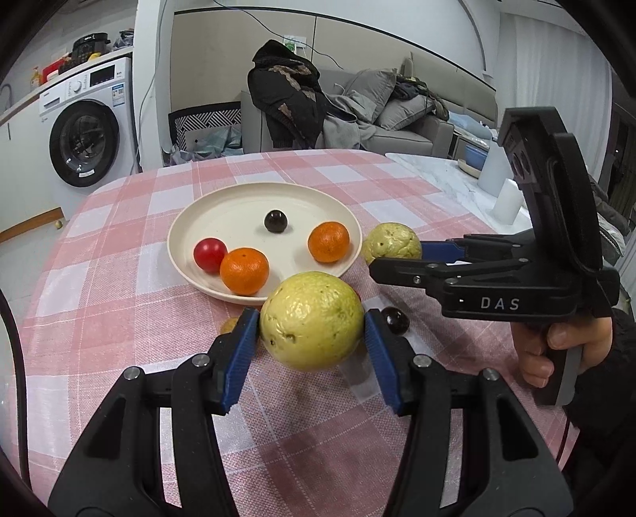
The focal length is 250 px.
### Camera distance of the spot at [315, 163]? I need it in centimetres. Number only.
46.6

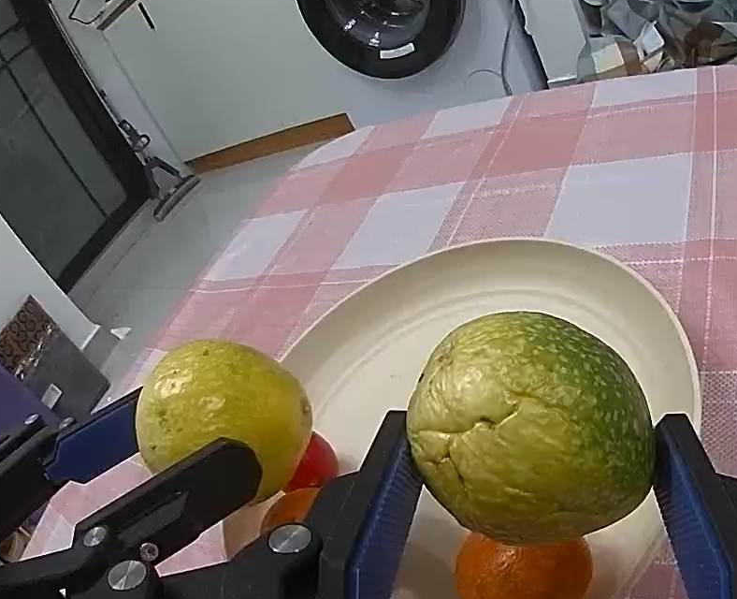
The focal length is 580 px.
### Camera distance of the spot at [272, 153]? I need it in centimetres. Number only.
214.0

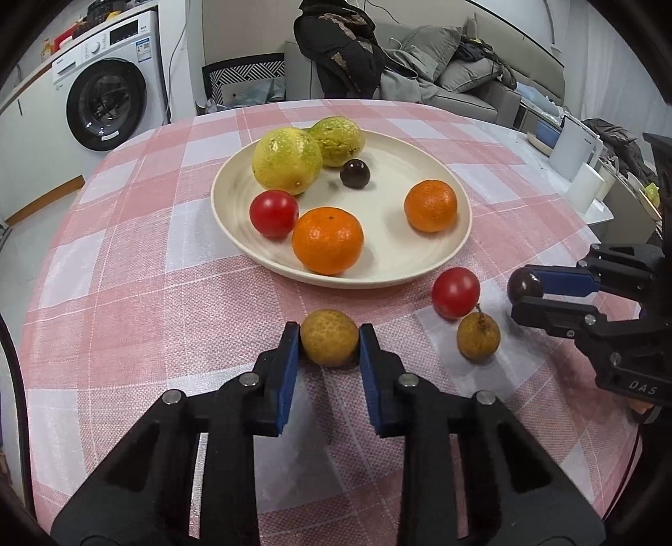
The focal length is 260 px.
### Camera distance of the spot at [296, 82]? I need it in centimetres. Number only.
108.1

